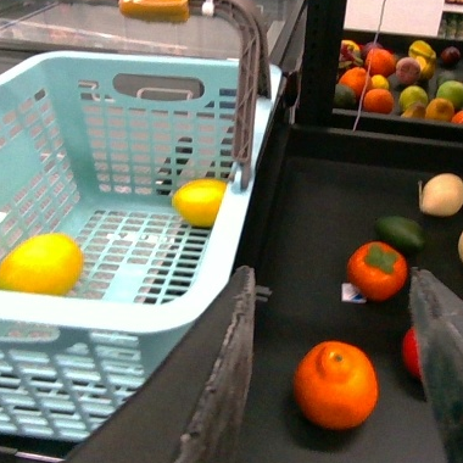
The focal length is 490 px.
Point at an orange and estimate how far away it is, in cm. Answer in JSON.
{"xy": [334, 378], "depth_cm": 51.8}
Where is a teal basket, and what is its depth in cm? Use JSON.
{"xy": [77, 145], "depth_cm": 58.7}
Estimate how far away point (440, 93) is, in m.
1.337
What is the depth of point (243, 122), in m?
0.320
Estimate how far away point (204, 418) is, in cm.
6.4
